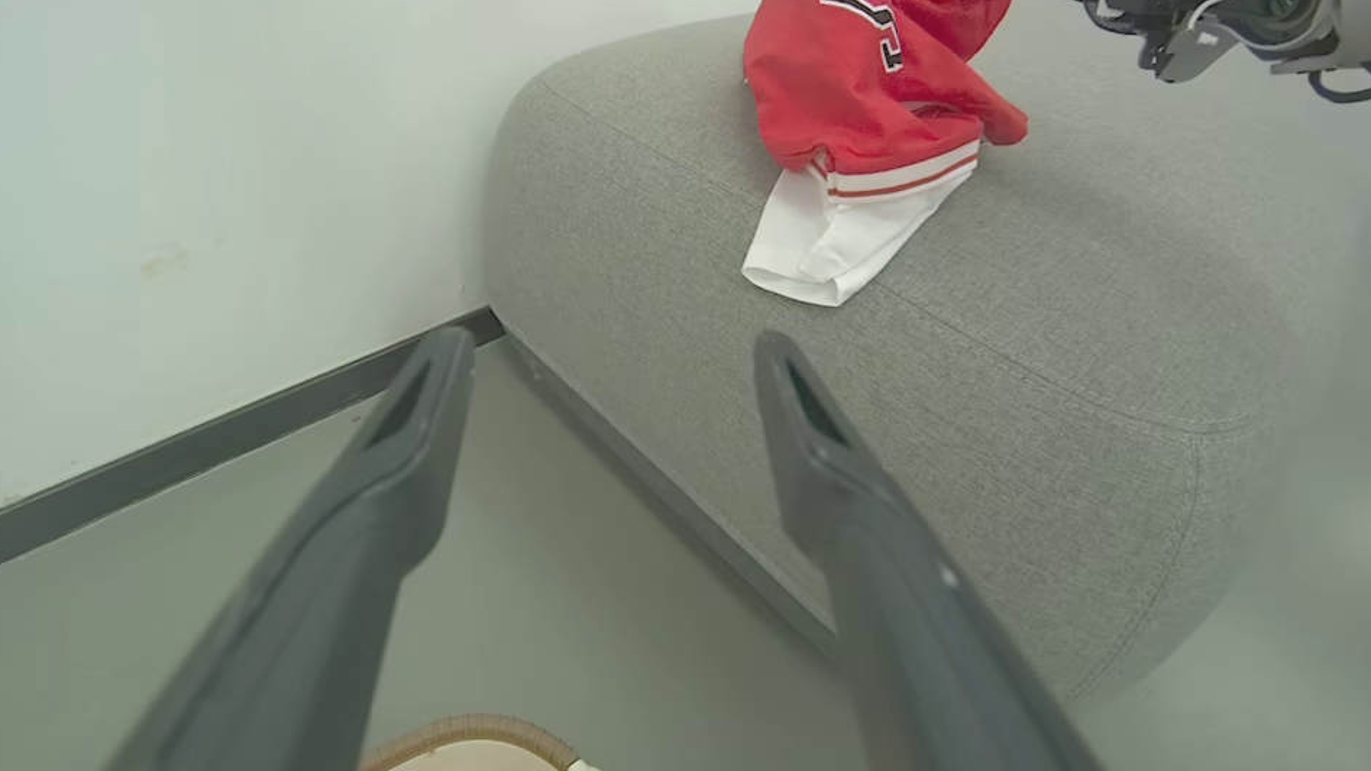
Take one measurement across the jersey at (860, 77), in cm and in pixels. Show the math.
Real size ≈ 13.3 cm
Edge pixels: (744, 77), (983, 78)
Apparent size = √((983 - 744)² + (78 - 77)²) = 239 px
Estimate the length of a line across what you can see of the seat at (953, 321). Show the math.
Real size ≈ 53.8 cm
Edge pixels: (488, 172), (1285, 428)
Apparent size = √((1285 - 488)² + (428 - 172)²) = 837 px
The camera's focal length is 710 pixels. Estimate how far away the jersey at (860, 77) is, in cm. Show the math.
Depth = focal length × real size / apparent size = 710 × 13.3 / 239 = 39.5 cm
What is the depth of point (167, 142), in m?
0.478
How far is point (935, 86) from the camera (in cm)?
39.0
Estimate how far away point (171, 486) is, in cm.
61.8
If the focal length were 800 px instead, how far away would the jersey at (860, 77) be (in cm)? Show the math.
Depth = focal length × real size / apparent size = 800 × 13.3 / 239 = 44.5 cm
